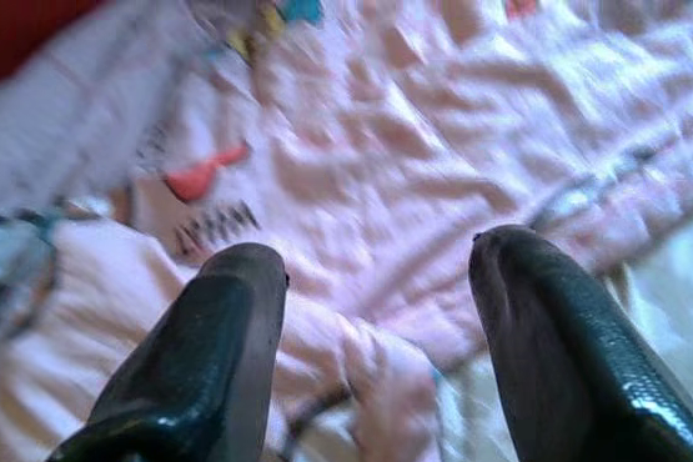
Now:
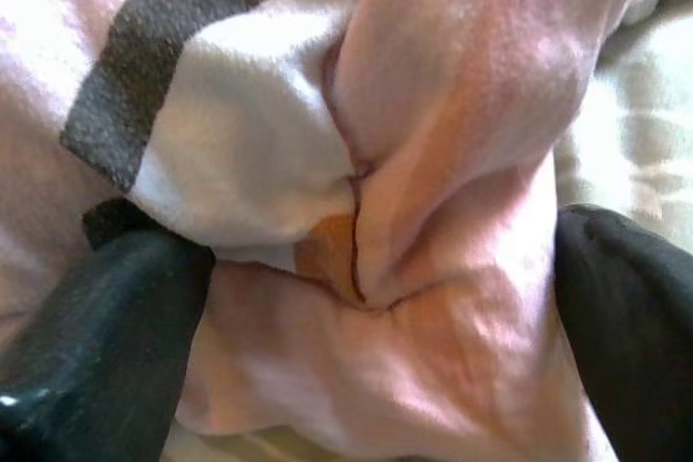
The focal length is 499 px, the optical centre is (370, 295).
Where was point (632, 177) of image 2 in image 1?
[459, 423]
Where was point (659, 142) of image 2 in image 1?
[470, 408]
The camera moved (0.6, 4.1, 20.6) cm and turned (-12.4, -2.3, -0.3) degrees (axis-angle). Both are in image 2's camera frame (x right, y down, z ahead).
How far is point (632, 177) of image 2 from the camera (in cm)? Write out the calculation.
Same point in image 1: (459, 423)
Lens distortion: small
Corrected for the turn = (459, 423) rotated by (12.4, 2.3, 0.3) degrees = (476, 313)
Parallax in x = 476 − 632 = -156 px
Pixels from centre = 476 − 370 = 106 px
Depth = (focal length × move right − pixels from centre × move ahead) ÷ parallax = (499 × 0.6 − 106 × 20.6) ÷ (-156) = (299.4 − 2183.6) ÷ (-156) = -1884.2 ÷ (-156) = 12.1 cm
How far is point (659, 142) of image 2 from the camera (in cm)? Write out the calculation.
Same point in image 1: (470, 408)
Lens distortion: small
Corrected for the turn = (470, 408) rotated by (12.4, 2.3, 0.3) degrees = (488, 299)
Parallax in x = 488 − 659 = -171 px
Pixels from centre = 488 − 370 = 118 px
Depth = (focal length × move right − pixels from centre × move ahead) ÷ parallax = (499 × 0.6 − 118 × 20.6) ÷ (-171) = (299.4 − 2430.8) ÷ (-171) = -2131.4 ÷ (-171) = 12.5 cm
